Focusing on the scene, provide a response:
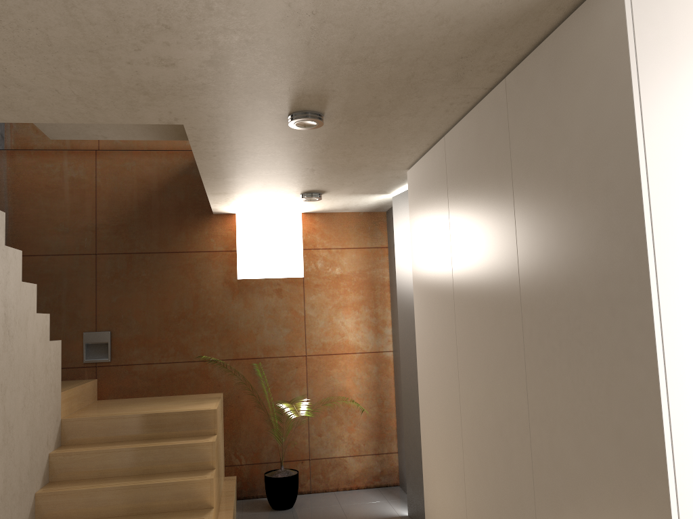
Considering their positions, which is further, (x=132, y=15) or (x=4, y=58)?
(x=4, y=58)

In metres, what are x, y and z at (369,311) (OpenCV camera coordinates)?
(0.22, 0.49, 5.57)

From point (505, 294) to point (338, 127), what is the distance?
1.24m

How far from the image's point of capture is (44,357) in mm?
3832

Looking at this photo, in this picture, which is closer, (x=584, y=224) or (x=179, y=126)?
(x=584, y=224)

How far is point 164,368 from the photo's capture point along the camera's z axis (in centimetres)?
523

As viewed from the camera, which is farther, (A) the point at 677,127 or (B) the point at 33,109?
(B) the point at 33,109

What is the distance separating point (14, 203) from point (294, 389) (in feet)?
9.57

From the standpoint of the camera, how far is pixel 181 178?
5.42 metres

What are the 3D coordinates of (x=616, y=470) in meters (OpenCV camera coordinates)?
(0.82, 0.64, 1.81)

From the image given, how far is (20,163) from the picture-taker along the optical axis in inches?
205

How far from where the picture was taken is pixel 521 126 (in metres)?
2.37

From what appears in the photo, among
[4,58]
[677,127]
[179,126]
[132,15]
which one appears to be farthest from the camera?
[179,126]

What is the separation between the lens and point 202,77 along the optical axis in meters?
2.42

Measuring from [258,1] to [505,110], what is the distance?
45.8 inches

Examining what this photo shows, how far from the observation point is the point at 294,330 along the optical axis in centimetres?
544

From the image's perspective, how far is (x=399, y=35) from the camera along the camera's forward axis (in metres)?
2.13

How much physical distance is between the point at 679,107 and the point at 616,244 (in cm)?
42

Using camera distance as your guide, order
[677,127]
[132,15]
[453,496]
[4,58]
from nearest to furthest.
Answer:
[677,127]
[132,15]
[4,58]
[453,496]

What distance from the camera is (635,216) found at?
169cm

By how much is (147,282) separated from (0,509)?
2.43m

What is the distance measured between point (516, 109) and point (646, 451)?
54.0 inches

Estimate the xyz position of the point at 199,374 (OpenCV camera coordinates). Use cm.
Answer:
(-129, 101, 527)
